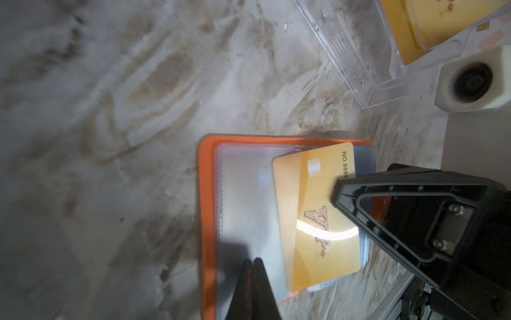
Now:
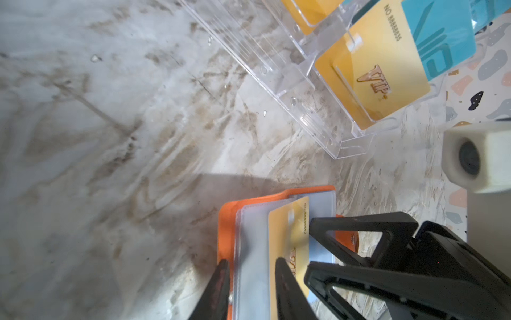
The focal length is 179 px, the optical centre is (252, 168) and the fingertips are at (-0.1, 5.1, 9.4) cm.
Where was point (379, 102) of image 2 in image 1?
[440, 16]
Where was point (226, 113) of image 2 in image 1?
[232, 13]
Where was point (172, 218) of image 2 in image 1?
[155, 161]
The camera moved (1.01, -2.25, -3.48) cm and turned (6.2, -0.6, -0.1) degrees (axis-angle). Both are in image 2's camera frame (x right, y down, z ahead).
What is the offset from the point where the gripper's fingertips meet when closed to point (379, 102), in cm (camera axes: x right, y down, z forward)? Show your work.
Match in image 1: (440, 16)
Lens distortion: small
With the camera's turn undone = (440, 16) rotated by (-6.2, 0.6, 0.1) degrees = (429, 46)
Parallax in y = 46 - 102 = -56 px
Pixels from centre = 46 - 168 = -122 px
Depth = (focal length * move down - pixels from centre * move ahead) / parallax = (179 * (-2.25) - (-122) * (-3.48)) / (-56) = (-402.75 - 424.56) / (-56) = -827.31 / (-56) = 14.8 cm
Right of the camera: about 10.5 cm
Down from the camera: about -5.1 cm
From the fingertips = (right, down, depth) - fingertips = (10.5, -5.1, 14.8) - (-0.1, 5.1, 9.4) = (10.6, -10.2, 5.4) cm
Between the fingers? no
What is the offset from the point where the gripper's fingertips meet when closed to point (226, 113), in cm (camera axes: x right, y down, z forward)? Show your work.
Match in image 1: (232, 13)
Lens distortion: small
With the camera's turn undone = (232, 13) rotated by (-6.2, 0.6, 0.1) degrees = (236, 44)
Parallax in y = 44 - 113 = -69 px
Pixels from centre = 44 - 168 = -124 px
Depth = (focal length * move down - pixels from centre * move ahead) / parallax = (179 * (-2.25) - (-124) * (-3.48)) / (-69) = (-402.75 - 431.52) / (-69) = -834.27 / (-69) = 12.1 cm
Right of the camera: about -1.7 cm
Down from the camera: about -3.5 cm
From the fingertips = (right, down, depth) - fingertips = (-1.7, -3.5, 12.1) - (-0.1, 5.1, 9.4) = (-1.6, -8.6, 2.7) cm
Between the fingers? no
